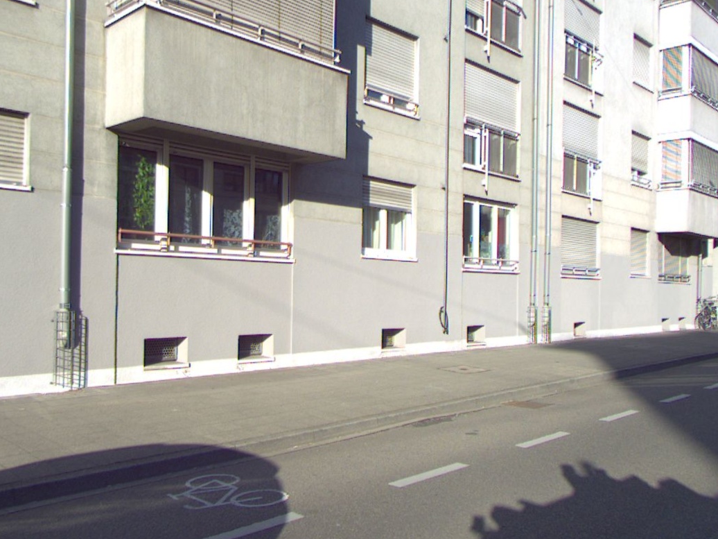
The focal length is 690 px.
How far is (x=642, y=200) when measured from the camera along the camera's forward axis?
21554 millimetres

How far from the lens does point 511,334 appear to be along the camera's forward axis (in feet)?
52.0

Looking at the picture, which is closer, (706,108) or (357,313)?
(357,313)

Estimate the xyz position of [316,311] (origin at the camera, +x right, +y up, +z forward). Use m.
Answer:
(-0.70, -0.65, 11.06)

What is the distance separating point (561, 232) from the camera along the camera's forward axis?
1763 centimetres

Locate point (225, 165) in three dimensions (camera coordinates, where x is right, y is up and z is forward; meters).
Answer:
(-2.01, 1.51, 10.20)

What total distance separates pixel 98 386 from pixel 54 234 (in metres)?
1.83

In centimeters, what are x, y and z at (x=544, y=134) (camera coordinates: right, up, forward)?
(424, 301, 1695)

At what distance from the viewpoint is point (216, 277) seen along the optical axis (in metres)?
9.54

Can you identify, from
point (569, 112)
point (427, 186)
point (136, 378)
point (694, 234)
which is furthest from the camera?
point (694, 234)

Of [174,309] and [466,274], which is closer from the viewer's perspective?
[174,309]

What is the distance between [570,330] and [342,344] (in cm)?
831

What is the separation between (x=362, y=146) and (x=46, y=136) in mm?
5744

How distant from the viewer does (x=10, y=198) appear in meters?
7.27

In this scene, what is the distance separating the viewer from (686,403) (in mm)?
9452

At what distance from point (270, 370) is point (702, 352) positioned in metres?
10.6

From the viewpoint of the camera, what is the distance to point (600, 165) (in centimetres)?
1961

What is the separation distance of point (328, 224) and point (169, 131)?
3283mm

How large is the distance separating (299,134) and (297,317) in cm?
279

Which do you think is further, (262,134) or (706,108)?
(706,108)

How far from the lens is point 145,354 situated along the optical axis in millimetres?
8917

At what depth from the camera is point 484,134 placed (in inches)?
590

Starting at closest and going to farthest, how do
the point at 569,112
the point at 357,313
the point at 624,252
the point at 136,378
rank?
the point at 136,378 → the point at 357,313 → the point at 569,112 → the point at 624,252
